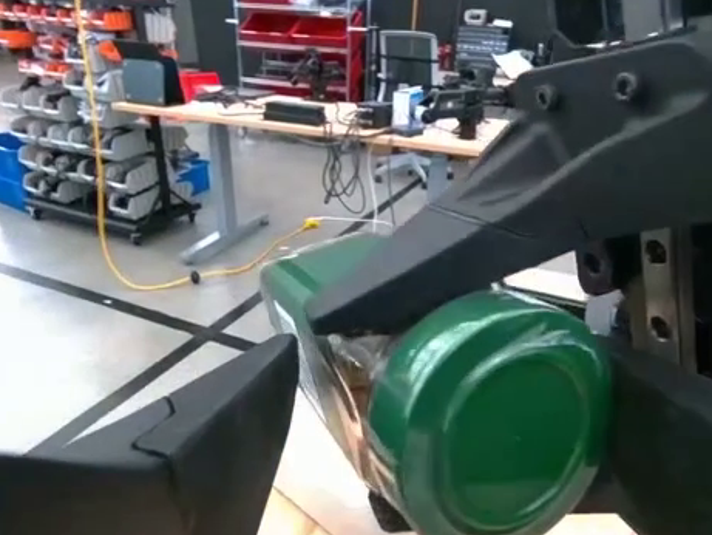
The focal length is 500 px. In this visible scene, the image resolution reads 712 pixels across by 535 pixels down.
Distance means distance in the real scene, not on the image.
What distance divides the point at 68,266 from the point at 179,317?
80.7cm

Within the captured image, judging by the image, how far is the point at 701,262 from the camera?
0.346ft

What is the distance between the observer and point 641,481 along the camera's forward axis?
0.266 feet

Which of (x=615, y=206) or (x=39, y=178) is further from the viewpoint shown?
(x=39, y=178)

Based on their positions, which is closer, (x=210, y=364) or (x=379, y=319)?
(x=379, y=319)

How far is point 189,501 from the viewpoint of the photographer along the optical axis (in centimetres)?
6.5

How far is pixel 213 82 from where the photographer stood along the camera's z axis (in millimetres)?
2638

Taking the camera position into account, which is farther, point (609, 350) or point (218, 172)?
point (218, 172)

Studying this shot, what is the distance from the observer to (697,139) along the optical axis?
0.08 m

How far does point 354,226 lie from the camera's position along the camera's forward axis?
3.25 meters

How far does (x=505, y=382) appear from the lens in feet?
0.24

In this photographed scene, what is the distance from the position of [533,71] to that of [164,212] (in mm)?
3138

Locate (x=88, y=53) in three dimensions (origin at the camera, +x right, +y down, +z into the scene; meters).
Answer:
(-1.122, -0.903, 2.201)

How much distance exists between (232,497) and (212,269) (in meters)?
2.66

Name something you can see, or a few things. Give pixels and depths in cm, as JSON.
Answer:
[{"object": "jar", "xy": [493, 416], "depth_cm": 7.6}]

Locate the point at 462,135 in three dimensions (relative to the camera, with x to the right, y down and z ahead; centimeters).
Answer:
(42.7, -52.6, 197.1)

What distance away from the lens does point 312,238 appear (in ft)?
9.99

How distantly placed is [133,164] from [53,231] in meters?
0.67
